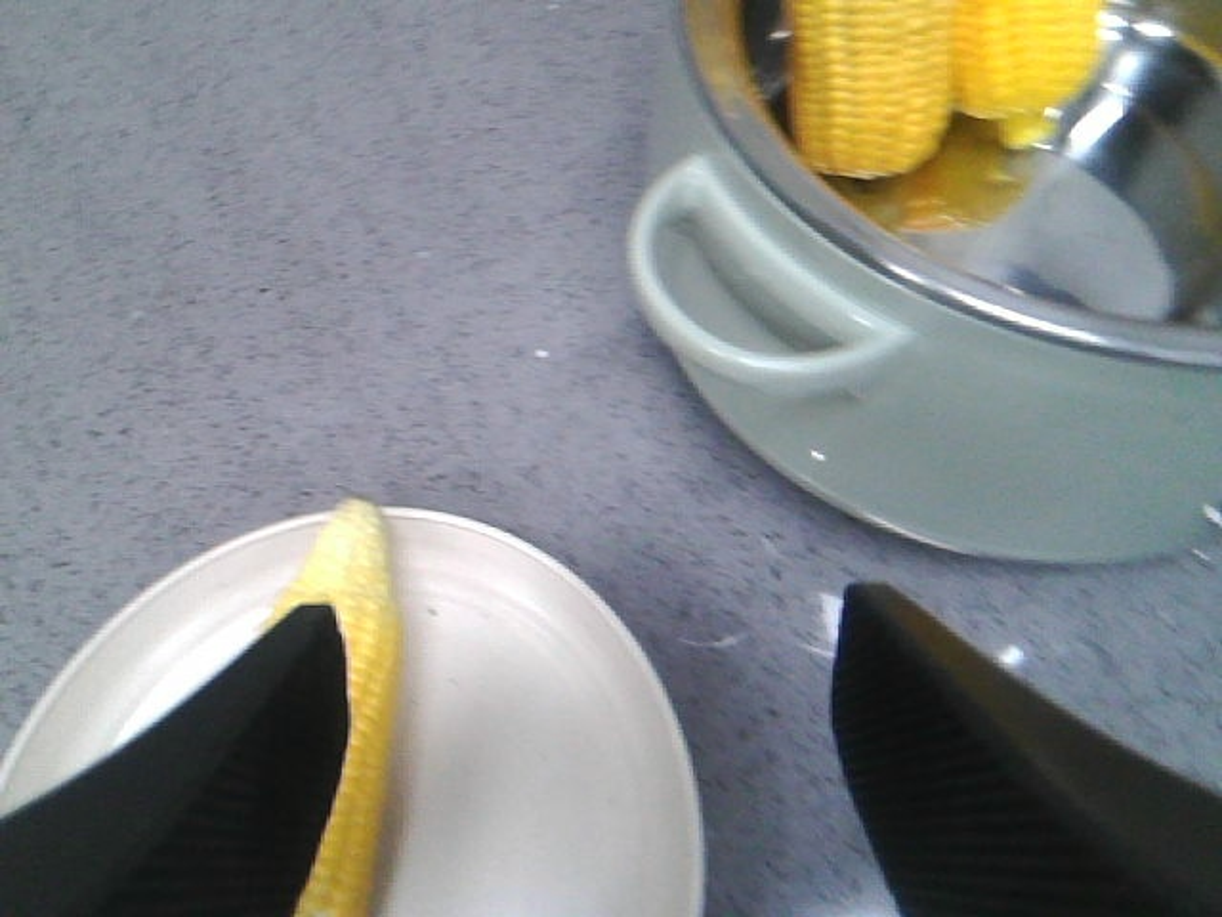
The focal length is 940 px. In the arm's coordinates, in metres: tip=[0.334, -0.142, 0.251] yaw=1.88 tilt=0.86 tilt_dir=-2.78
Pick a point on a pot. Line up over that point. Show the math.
Pot: pixel (986, 377)
Going straight down, the gripper lands at: (607, 796)
Offset right in the picture ≈ 0.085 m
Offset up in the picture ≈ 0.077 m
Picture right, in the arm's axes = (cos(yaw), sin(yaw)) = (cos(1.88), sin(1.88)) = (-0.304, 0.953)
Picture up, in the arm's axes = (-sin(yaw), cos(yaw)) = (-0.953, -0.304)
Move = offset right · picture right + offset up · picture up = 0.085 · (-0.304, 0.953) + 0.077 · (-0.953, -0.304) = (-0.099, 0.058) m
Target = tip + move = (0.334, -0.142) + (-0.099, 0.058) = (0.235, -0.084) m
Distance to move = √((-0.099)² + 0.058²) = 0.115 m
Already lined up (within 0.02 m)? 0.115 ≥ 0.02, so no
